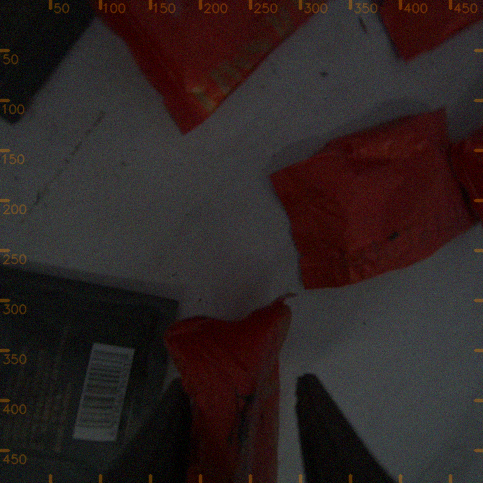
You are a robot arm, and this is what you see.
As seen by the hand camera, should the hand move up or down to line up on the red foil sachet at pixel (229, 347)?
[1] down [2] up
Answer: 2
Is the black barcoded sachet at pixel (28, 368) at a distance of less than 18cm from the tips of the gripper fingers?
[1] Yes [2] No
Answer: 1
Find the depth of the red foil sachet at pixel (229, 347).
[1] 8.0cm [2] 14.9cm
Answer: 1
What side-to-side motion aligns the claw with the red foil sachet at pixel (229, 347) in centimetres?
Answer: left: 0.4cm
